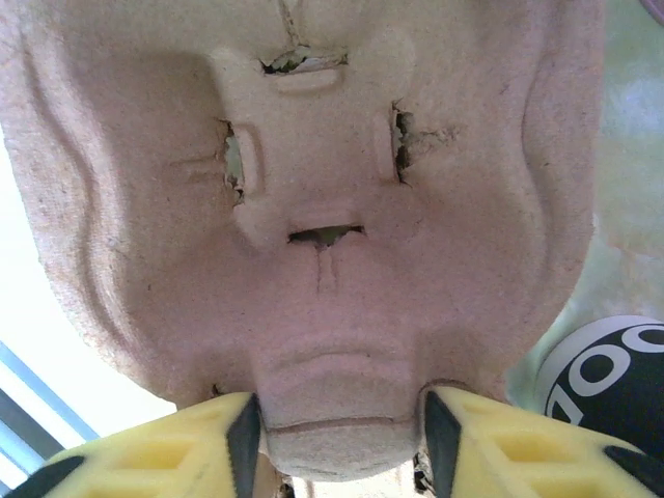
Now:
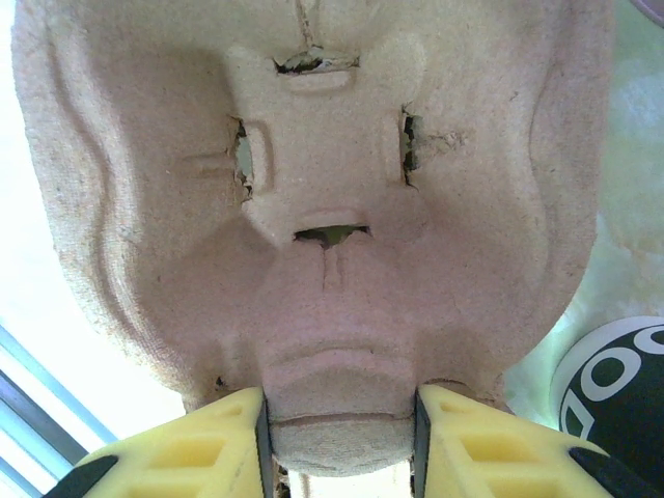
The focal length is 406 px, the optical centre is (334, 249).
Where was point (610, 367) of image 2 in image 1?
[599, 364]
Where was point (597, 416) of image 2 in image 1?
[586, 411]
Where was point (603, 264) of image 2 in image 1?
[593, 262]
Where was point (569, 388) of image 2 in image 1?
[556, 384]
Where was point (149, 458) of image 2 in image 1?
on the gripper
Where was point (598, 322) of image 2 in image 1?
[586, 319]
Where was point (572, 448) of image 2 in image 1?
on the gripper
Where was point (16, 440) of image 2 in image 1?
out of view
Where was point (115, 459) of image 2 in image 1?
on the gripper
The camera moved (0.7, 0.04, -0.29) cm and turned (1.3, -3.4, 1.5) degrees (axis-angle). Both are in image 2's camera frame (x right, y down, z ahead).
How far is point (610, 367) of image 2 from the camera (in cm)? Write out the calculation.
In image 1: (599, 364)
Lens distortion: small
Corrected for the turn = (599, 364) rotated by (-1.3, 3.4, -1.5) degrees = (640, 371)
Disparity in x = 640 - 610 = 30 px
Pixels from centre = 640 - 334 = 306 px
Depth = (focal length * move right - pixels from centre * move ahead) / disparity = (406 * 0.7 - 306 * (-0.29)) / 30 = (284.2 - (-88.74)) / 30 = 372.94 / 30 = 12.4 cm
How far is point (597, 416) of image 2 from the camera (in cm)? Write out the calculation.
In image 1: (586, 411)
Lens distortion: small
Corrected for the turn = (586, 411) rotated by (-1.3, 3.4, -1.5) degrees = (628, 421)
Disparity in x = 628 - 597 = 31 px
Pixels from centre = 628 - 334 = 294 px
Depth = (focal length * move right - pixels from centre * move ahead) / disparity = (406 * 0.7 - 294 * (-0.29)) / 31 = (284.2 - (-85.26)) / 31 = 369.46 / 31 = 11.9 cm
